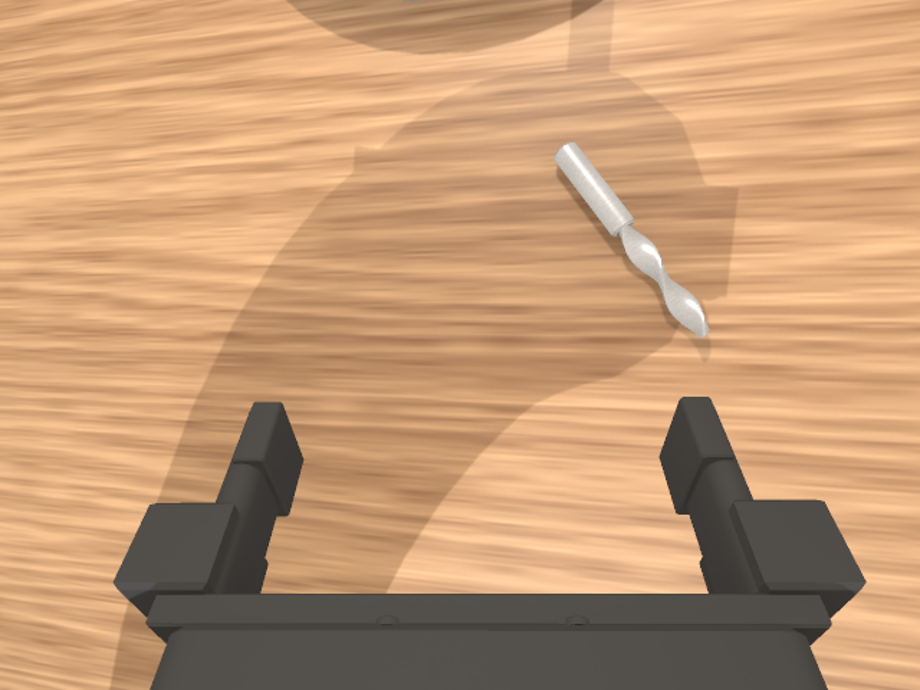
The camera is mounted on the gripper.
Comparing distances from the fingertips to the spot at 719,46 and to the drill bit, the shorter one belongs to the drill bit.
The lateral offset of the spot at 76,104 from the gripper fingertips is 20.5 centimeters left.
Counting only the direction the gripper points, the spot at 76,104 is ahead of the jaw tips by 19.9 centimeters.
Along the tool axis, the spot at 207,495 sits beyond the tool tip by 4.7 centimeters.
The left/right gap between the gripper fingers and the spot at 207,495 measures 12.2 centimeters left.
